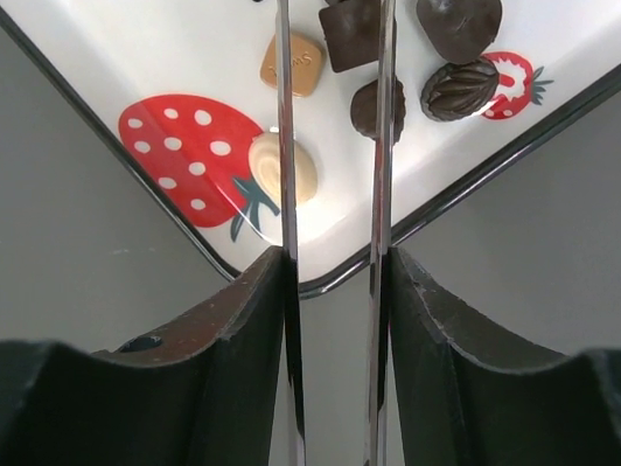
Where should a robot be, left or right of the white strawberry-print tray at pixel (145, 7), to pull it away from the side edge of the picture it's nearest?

right

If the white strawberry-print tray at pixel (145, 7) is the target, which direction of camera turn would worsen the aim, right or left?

right

